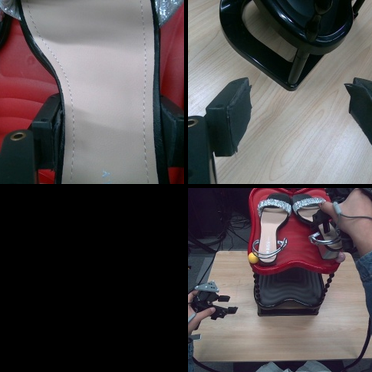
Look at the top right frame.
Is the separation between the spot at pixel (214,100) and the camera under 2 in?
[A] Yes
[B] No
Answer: B
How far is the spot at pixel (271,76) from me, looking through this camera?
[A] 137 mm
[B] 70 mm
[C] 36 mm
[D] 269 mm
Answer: D
